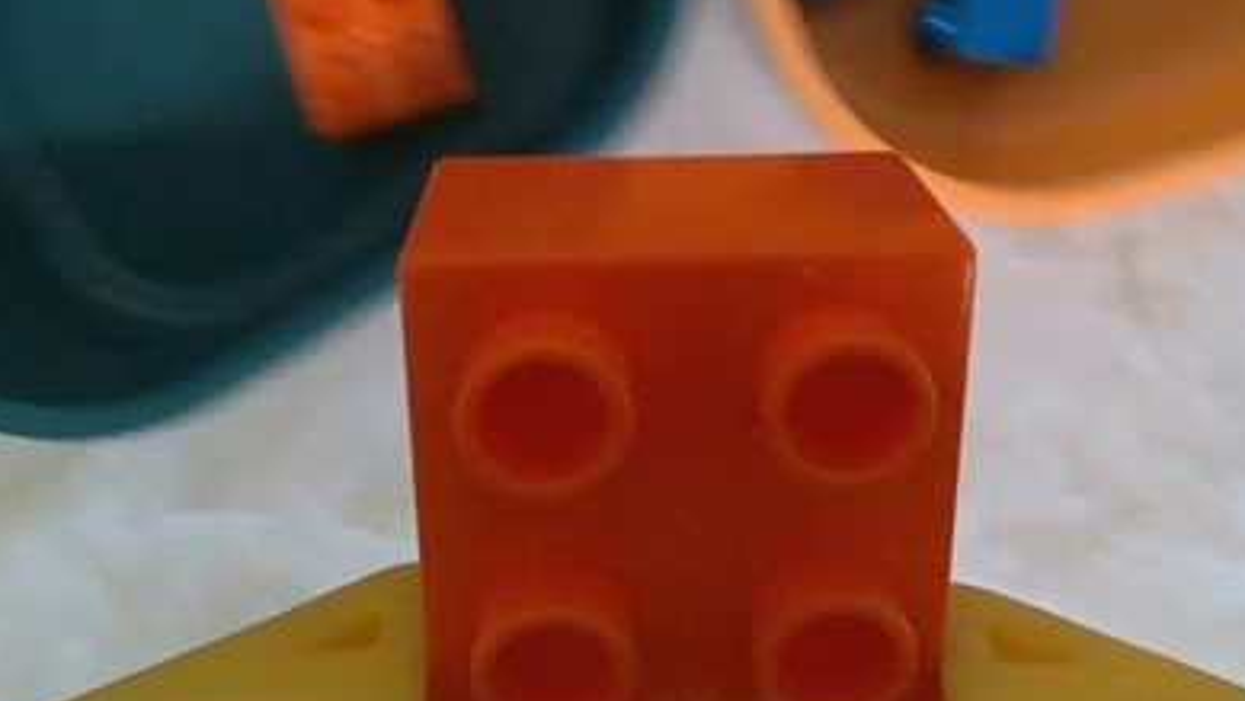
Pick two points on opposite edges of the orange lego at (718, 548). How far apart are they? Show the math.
Physical span ≈ 2.9 cm
Edge pixels: (424, 548), (948, 548)
Span in pixels = 948 − 424 = 524 px
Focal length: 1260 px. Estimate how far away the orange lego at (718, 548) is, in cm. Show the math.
Depth = focal length × physical span / span in pixels = 1260 × 2.9 / 524 = 7.0 cm
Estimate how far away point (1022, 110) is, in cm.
27.8
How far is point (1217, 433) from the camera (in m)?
0.285
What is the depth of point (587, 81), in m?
0.268
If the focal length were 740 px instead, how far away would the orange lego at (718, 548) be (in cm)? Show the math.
Depth = focal length × physical span / span in pixels = 740 × 2.9 / 524 = 4.1 cm
